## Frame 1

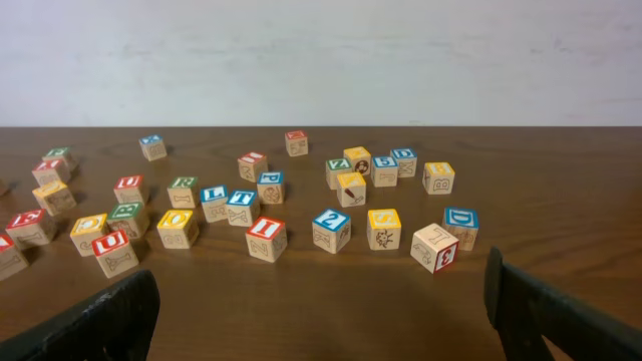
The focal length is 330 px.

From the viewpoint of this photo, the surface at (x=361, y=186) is 0.387 metres away.
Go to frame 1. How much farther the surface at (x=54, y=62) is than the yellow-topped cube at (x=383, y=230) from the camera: 0.284 metres.
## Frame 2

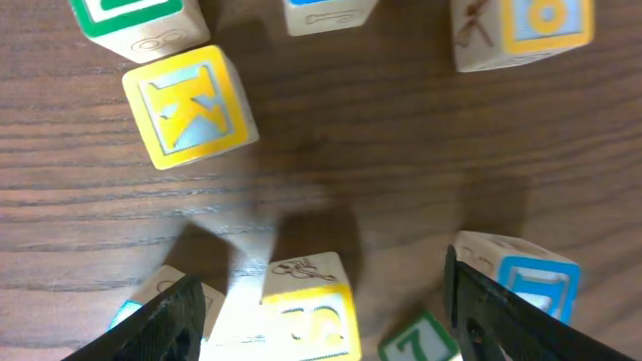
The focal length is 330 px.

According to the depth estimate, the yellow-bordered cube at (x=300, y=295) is 0.105 metres from the camera.
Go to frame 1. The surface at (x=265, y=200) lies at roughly 0.409 metres from the camera.
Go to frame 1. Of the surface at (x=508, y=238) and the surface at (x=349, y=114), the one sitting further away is the surface at (x=349, y=114).
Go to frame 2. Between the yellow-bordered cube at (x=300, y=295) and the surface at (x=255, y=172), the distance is 0.050 metres.
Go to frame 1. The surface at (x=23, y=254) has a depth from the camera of 0.354 metres.
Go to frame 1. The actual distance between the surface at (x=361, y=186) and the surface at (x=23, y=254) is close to 0.383 metres.
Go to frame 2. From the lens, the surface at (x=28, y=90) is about 0.118 metres away.
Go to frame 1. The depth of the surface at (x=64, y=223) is 0.396 metres.
